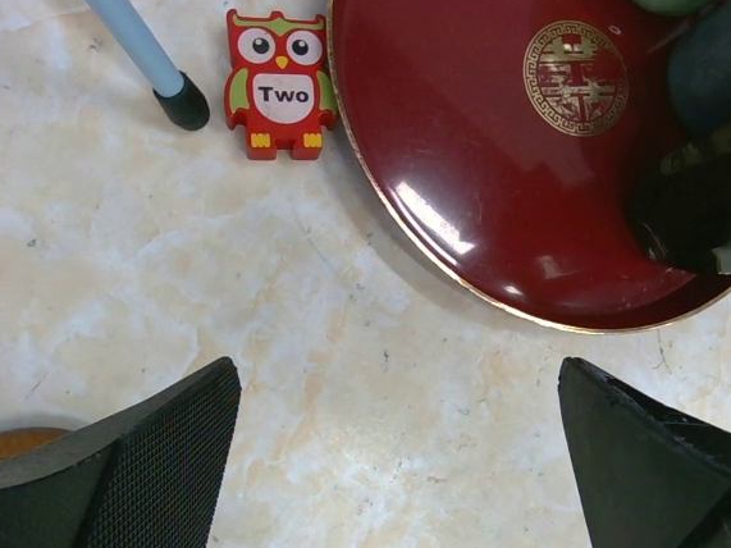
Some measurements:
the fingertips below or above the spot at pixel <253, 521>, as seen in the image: Above.
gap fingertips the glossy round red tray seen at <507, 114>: 21.7 cm.
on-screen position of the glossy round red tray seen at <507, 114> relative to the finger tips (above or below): Above.
